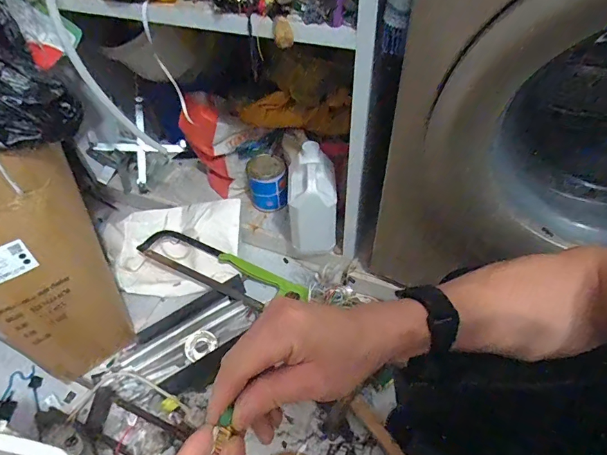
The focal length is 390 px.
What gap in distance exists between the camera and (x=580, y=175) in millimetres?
598

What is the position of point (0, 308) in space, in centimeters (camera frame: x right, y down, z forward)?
(-50.8, 13.6, 64.9)

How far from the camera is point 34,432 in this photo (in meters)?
0.764

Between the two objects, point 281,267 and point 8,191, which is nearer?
point 8,191

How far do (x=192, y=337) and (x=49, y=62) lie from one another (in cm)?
59.7

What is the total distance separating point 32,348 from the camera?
754 mm

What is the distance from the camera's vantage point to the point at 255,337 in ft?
0.838

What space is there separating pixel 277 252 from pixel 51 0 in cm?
69.6

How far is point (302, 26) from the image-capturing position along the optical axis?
1.938 ft

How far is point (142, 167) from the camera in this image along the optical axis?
3.687 feet

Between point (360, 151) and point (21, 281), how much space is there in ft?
2.008

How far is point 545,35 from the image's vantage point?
0.446 m

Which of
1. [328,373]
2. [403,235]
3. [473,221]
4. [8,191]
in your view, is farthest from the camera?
[403,235]

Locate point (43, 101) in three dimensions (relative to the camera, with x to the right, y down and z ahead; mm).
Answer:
(-388, -187, 581)

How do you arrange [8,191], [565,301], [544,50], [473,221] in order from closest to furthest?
[565,301] → [544,50] → [8,191] → [473,221]

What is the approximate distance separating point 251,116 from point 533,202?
2.278 ft

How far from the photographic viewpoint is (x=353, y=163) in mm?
720

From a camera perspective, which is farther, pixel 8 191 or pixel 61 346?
pixel 61 346

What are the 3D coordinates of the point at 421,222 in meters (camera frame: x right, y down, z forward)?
(0.221, -0.010, 0.734)

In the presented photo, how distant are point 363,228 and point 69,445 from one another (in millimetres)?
720

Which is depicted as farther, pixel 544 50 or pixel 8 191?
pixel 8 191

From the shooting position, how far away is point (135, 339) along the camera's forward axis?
2.831ft

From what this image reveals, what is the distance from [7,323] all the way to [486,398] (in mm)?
866
